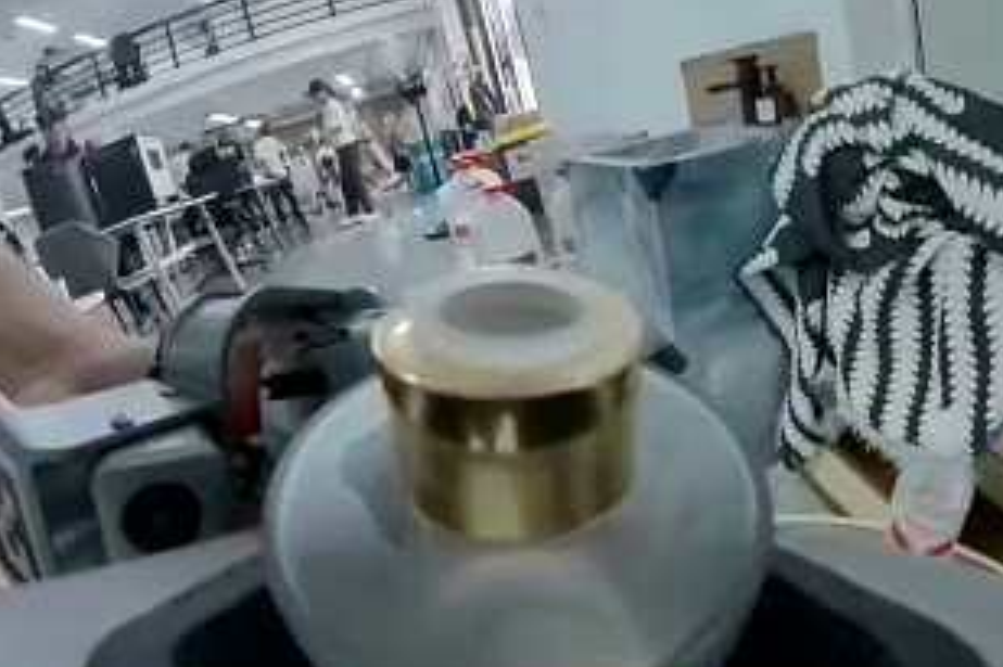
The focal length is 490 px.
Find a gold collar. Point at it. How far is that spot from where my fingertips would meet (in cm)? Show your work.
Where the fingertips would meet: at (494, 518), depth ≈ 10.7 cm
Gold collar: at (506, 411), depth ≈ 6.1 cm
Ahead = object depth − fingertip depth = 6.1 − 10.7 = -4.6 cm
Right of the fingertips ≈ 0.5 cm
Down from the fingertips ≈ -3.7 cm
Distance = √(ahead² + right² + down²) = √((-4.6)² + 0.5² + (-3.7)²) = 5.9 cm
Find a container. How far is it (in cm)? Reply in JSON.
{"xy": [512, 571], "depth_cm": 6.7}
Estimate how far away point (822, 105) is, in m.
0.684
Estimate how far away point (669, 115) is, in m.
1.752
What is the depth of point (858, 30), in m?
0.881
